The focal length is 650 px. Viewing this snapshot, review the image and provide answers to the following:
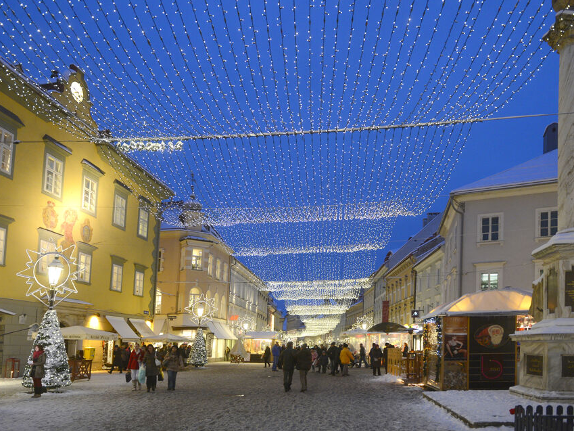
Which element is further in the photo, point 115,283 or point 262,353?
point 262,353

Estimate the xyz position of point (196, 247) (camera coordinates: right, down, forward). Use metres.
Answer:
(-7.11, 2.49, 50.54)

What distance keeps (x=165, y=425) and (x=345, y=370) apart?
21194mm

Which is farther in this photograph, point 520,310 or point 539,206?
point 539,206

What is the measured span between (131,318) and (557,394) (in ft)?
90.0

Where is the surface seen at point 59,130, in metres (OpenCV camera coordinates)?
(-9.84, -3.69, 27.79)

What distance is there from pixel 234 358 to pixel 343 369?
20.6 meters

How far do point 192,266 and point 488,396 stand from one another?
3572 cm

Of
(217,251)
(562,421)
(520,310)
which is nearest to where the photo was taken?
(562,421)

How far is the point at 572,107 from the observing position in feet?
47.1

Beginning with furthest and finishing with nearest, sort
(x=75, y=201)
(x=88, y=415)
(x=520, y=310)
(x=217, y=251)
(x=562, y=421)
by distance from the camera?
1. (x=217, y=251)
2. (x=75, y=201)
3. (x=520, y=310)
4. (x=88, y=415)
5. (x=562, y=421)

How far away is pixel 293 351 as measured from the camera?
21897 mm

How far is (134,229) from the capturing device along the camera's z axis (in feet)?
120

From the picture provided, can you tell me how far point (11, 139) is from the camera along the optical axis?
2411cm

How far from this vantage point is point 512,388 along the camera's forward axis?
14.7m

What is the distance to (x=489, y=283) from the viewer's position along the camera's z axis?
34.5 m

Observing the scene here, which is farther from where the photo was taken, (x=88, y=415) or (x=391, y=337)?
(x=391, y=337)

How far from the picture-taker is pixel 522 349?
14.6 metres

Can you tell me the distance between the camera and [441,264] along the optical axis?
143 feet

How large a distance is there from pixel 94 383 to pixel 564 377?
53.4 ft

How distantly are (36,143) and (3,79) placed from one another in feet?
10.2

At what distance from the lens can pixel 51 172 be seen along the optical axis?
27009 mm

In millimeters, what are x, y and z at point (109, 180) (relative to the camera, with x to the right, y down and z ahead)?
(-9118, -1802, 32945)
